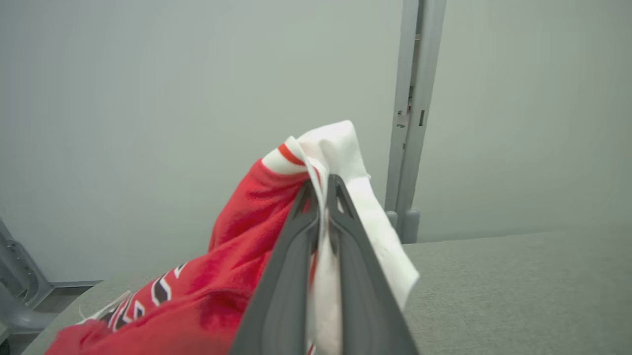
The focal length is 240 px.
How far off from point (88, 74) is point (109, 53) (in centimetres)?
6.0

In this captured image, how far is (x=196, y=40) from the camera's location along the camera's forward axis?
1.375 ft

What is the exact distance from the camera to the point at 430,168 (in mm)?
569

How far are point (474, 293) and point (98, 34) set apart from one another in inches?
27.15

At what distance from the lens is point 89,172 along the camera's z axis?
50.5cm

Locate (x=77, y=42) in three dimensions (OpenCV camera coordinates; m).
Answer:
(-0.423, -0.228, 0.401)

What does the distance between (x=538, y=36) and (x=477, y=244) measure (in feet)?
1.445

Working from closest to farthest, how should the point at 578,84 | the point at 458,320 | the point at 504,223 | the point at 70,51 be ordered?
the point at 458,320, the point at 70,51, the point at 578,84, the point at 504,223

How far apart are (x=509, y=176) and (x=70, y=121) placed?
39.17 inches

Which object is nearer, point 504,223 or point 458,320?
point 458,320

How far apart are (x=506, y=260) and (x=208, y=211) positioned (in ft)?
1.882

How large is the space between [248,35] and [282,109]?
143mm

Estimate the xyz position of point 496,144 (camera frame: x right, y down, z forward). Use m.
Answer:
(0.424, -0.062, 0.551)

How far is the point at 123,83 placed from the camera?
1.435ft

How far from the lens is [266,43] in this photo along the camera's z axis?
431 millimetres

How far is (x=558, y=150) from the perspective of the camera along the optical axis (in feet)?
1.869

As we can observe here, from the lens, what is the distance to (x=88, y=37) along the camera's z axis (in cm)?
40.0

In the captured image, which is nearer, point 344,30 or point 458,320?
point 458,320

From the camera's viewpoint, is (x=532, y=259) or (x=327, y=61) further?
(x=327, y=61)

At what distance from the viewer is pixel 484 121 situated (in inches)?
20.66

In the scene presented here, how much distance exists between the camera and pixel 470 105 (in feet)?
1.667

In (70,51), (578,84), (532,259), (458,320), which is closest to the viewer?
(458,320)

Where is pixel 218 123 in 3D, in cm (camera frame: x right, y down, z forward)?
(-19.6, -9.5, 48.5)
